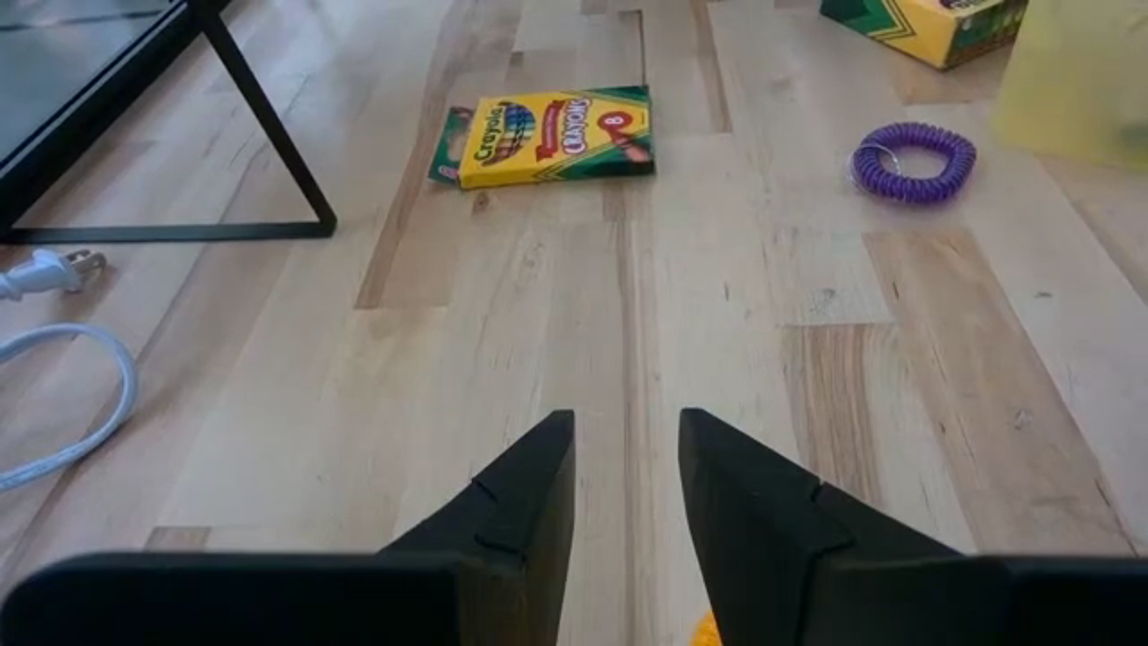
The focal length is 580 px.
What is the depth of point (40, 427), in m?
0.233
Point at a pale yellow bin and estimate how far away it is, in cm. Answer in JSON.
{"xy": [1069, 113], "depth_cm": 23.8}
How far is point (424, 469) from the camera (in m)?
0.201
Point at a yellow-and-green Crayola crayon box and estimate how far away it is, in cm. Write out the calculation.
Pixel: (547, 135)
Edges: (438, 145), (650, 128)
Apparent size = √((650 - 438)² + (145 - 128)²) = 213 px
Actual size ≈ 11.4 cm
Depth = focal length · actual size / apparent size = 580 · 11.4 / 213 = 31.0 cm
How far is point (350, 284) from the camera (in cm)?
26.4
